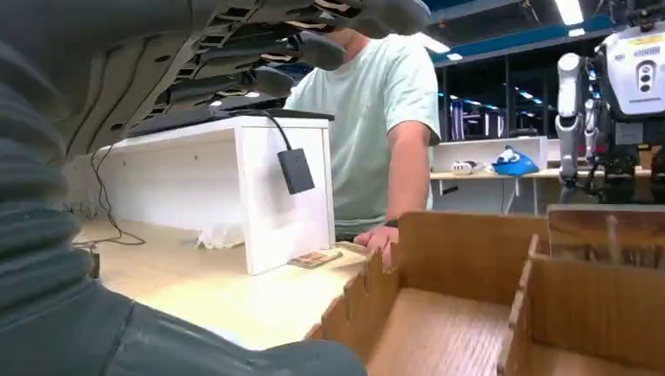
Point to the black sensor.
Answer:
[295, 169]

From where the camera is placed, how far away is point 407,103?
0.851 m

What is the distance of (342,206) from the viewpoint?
3.320 ft

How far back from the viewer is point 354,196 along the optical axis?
39.15 inches

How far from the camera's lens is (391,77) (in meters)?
0.908

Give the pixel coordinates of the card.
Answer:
[314, 258]

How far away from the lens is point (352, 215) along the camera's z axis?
1.011m

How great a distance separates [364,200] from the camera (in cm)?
98.9
